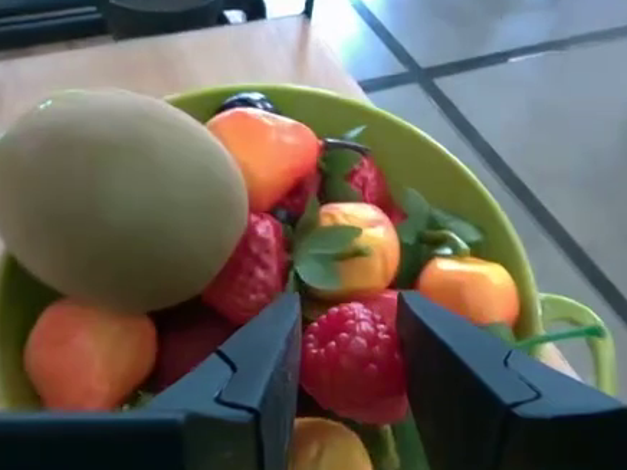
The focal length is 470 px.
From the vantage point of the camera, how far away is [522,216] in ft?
4.990

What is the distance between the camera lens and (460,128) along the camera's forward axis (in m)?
1.729

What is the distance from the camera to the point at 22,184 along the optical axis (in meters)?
0.097

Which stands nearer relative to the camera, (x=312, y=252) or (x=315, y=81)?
(x=312, y=252)

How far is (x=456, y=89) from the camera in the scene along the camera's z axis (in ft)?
6.125

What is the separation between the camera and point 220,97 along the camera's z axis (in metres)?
0.170

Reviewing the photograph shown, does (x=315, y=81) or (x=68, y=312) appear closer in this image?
(x=68, y=312)

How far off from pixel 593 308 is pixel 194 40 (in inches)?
55.96

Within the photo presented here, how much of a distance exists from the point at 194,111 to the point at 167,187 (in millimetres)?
82

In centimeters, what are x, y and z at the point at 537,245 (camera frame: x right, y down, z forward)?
(69.8, 3.1, 145.6)

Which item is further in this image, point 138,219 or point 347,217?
point 347,217

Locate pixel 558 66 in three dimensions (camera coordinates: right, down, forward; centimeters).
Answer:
(108.7, -74.6, 206.7)

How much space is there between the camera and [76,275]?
0.335 ft

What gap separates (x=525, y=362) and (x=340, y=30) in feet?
6.960

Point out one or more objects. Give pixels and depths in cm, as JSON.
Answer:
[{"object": "strawberry", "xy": [248, 266], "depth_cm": 12.3}, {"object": "large fuzzy kiwi", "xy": [115, 197], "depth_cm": 9.3}, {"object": "green bowl", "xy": [488, 197], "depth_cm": 16.1}, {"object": "red raspberry", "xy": [351, 358], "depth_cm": 10.2}]

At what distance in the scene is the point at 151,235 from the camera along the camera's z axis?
9.6 cm

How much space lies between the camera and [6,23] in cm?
48.1
